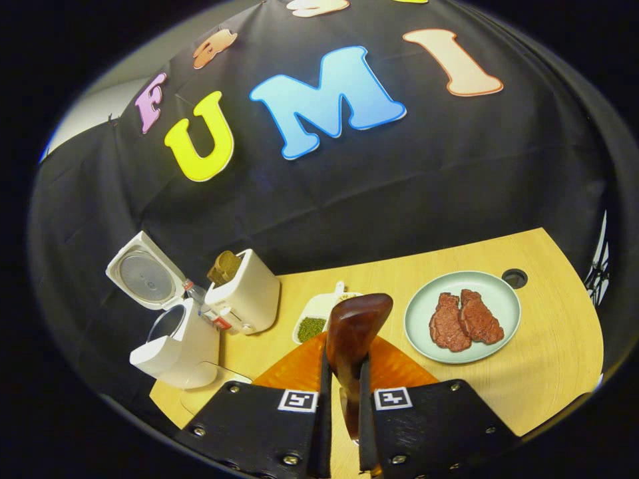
What's the distance to the surface at (474, 103) from the camera position?

0.288 m.

Which one is farther, camera-wise: the surface at (464, 352) or the surface at (211, 224)?

The surface at (211, 224).

the camera and the surface at (317, 380) less than 0.2 m apart? Reply YES or NO.

YES.

Which has the lower depth value, the surface at (468, 378) or the surface at (289, 199)?

The surface at (468, 378).

Give the 3D distance separating the surface at (211, 224) and the surface at (317, 380).

0.783 m.

